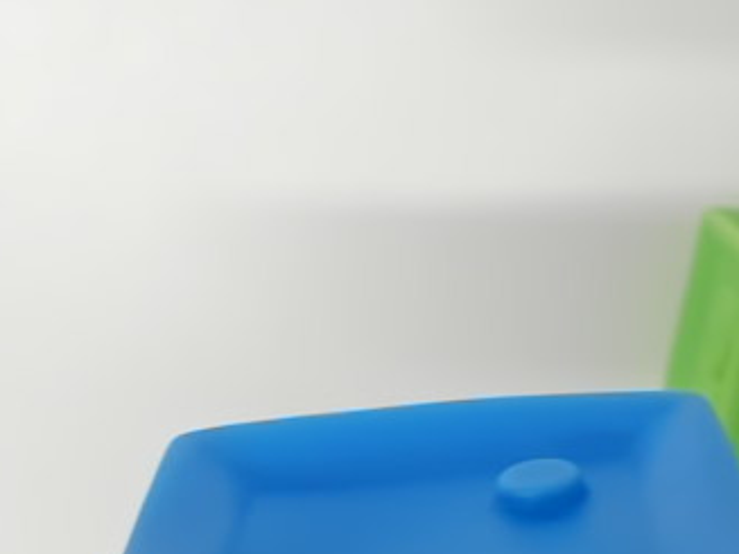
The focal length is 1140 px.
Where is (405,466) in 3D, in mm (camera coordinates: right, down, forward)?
(3, 18, 105)

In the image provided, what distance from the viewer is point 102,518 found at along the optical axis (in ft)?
0.95

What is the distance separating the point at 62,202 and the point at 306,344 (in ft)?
0.21

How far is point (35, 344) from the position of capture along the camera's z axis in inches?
11.07

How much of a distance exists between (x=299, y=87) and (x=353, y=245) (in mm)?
37

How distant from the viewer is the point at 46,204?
0.27m

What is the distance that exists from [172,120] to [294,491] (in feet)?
0.58

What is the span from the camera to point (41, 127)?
10.64 inches

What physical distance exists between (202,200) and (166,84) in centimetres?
2.6

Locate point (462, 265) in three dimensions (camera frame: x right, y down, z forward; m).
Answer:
(0.022, -0.003, 0.269)

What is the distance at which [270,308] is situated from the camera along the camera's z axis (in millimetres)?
275

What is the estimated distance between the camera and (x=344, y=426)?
0.11 meters

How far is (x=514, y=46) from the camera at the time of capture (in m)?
0.26

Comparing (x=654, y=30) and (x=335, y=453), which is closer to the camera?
(x=335, y=453)

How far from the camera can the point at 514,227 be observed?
0.27 m

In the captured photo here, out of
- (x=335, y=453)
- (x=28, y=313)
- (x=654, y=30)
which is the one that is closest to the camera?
(x=335, y=453)

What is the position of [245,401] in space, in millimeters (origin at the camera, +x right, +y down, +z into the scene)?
(-30, 30, 280)

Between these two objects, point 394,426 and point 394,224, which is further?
point 394,224

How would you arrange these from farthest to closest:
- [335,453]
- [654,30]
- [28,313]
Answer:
[28,313]
[654,30]
[335,453]

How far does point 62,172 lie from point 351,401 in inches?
3.33

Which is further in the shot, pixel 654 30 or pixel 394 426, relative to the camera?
pixel 654 30

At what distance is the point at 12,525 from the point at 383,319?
4.23 inches

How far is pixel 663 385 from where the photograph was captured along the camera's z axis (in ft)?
0.89
